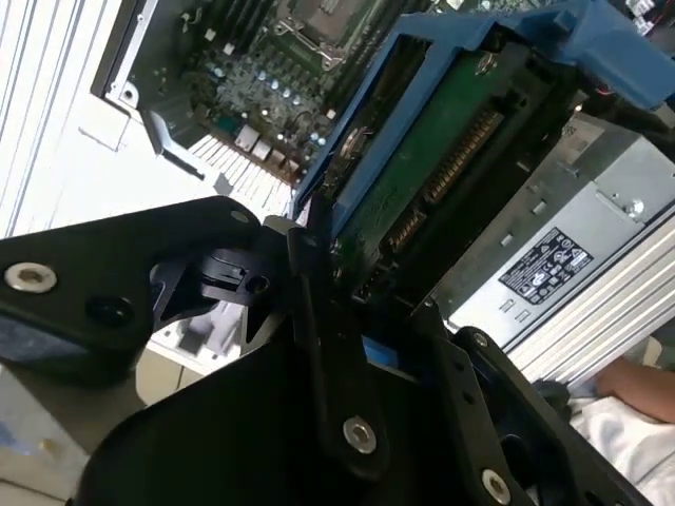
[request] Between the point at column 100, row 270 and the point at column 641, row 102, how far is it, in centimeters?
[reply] The Euclidean distance from the point at column 641, row 102 to the point at column 100, row 270 measures 10.8 cm.
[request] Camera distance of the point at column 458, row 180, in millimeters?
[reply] From the viewpoint of this photo, the point at column 458, row 180 is 100 mm away.
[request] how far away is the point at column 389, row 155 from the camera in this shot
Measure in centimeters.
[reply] The point at column 389, row 155 has a depth from the camera of 12.7 cm.
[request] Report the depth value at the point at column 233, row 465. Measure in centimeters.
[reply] Seen from the camera, the point at column 233, row 465 lies at a depth of 6.1 cm.
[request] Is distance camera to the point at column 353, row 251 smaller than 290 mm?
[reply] yes
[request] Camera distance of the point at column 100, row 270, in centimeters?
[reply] In this image, the depth of the point at column 100, row 270 is roughly 7.4 cm.
